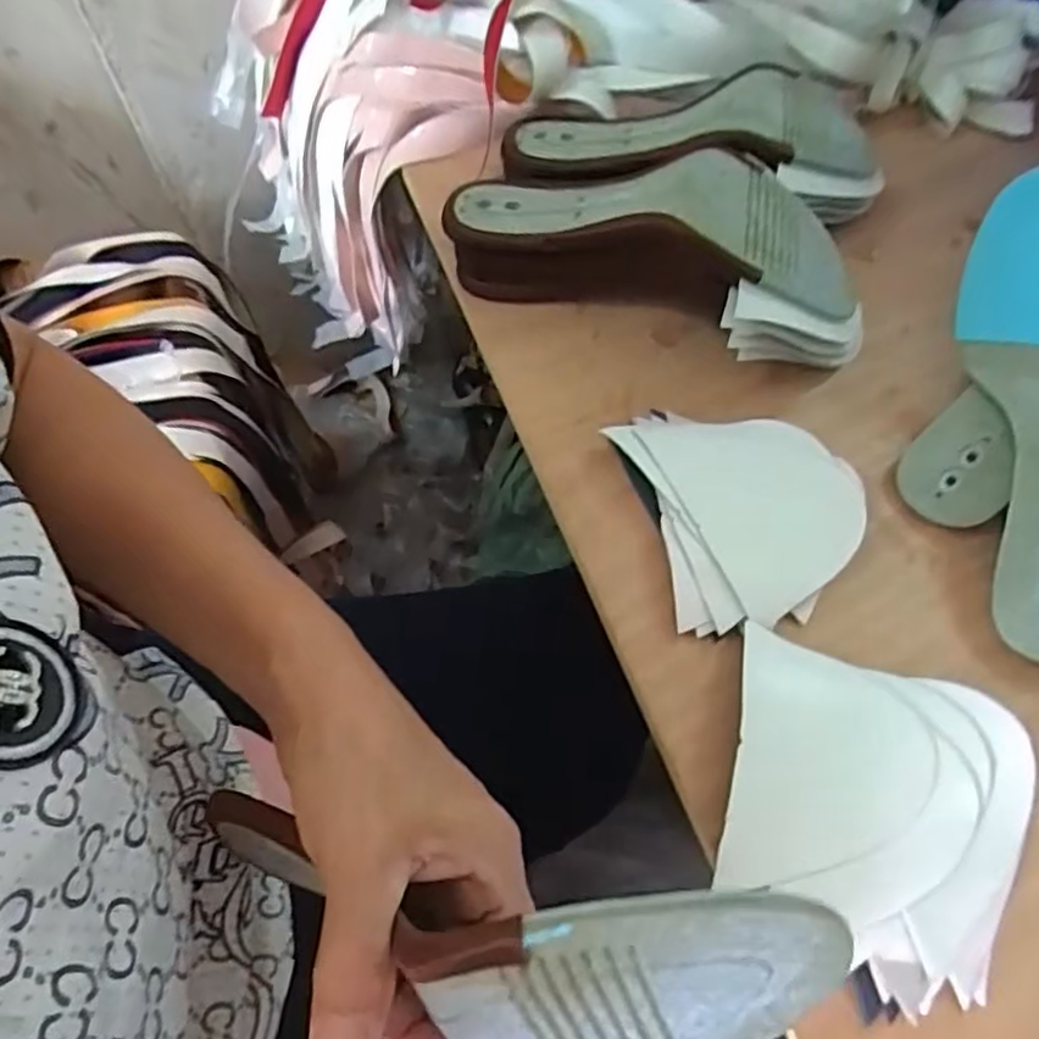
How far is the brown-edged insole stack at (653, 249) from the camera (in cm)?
42.8
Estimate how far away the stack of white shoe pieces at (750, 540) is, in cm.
39.1
